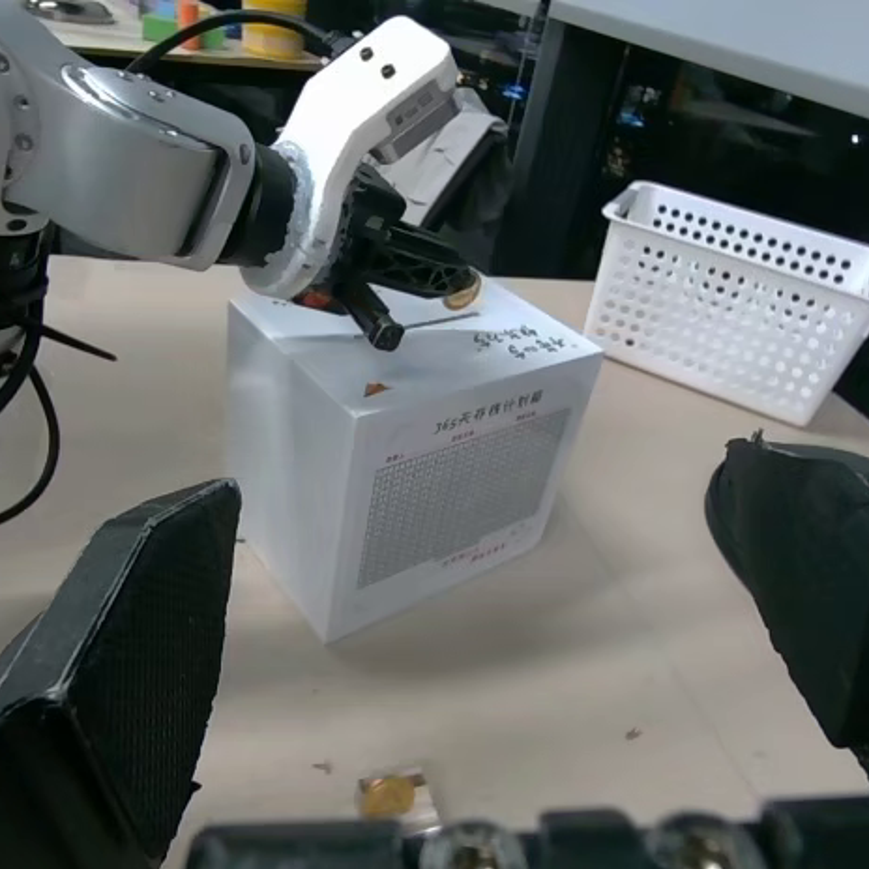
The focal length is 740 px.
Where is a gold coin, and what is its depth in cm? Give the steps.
Position in the image: (386, 796)
Edge pixels: (362, 796), (414, 796)
Size in pixels = 414 - 362 = 52 px
Physical size ≈ 2.3 cm
Depth = focal length · physical size / size in pixels = 740 · 2.3 / 52 = 32.7 cm
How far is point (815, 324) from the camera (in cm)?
61.6
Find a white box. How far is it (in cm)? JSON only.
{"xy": [396, 472], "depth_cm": 36.0}
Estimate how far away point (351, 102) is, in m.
0.282
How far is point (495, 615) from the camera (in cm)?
43.0
